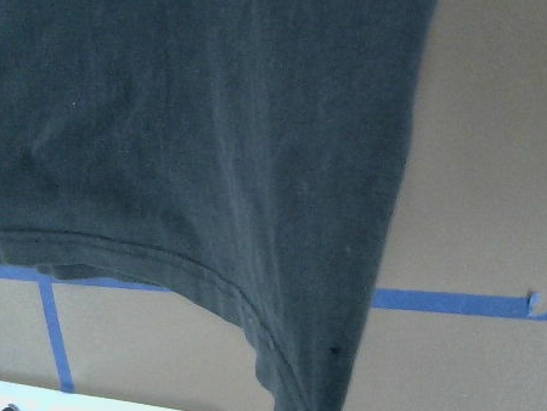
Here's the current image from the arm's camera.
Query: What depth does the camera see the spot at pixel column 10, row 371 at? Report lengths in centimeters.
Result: Approx. 37.1 centimeters
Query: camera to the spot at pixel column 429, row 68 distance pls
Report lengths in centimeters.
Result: Approx. 22.6 centimeters
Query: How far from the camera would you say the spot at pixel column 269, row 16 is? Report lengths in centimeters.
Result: Approx. 23.7 centimeters
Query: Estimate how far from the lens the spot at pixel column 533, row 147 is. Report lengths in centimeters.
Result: Approx. 22.2 centimeters
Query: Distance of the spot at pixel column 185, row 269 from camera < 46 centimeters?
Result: Yes
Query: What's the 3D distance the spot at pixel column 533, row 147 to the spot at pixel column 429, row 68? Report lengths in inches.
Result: Approx. 2.0 inches
